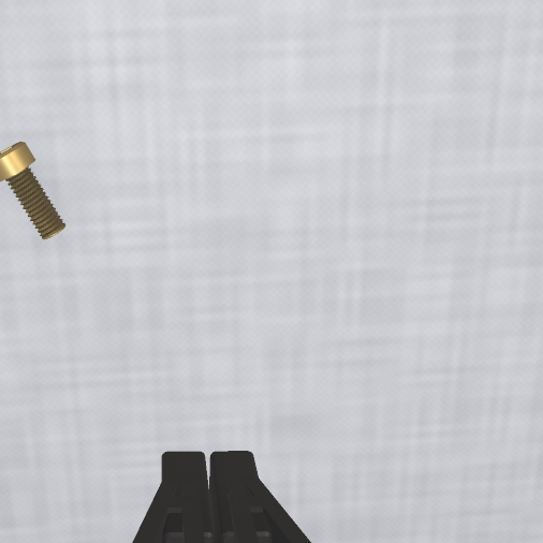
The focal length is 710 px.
[request] Lateral shift needed to align the end effector with the bolt? (Unit: cm)
[reply] 4.5 cm left
[request] Relative distance to fingertips: is pixel 538,320 or pixel 83,130 closer?
[reply] Pixel 83,130
[request] The bolt: does the gripper go up or down in its camera picture to point straight at it?
[reply] Up
[request] Along the gripper's pointing direction, would the bolt lie beyond a 4.7 cm advance?
[reply] Yes
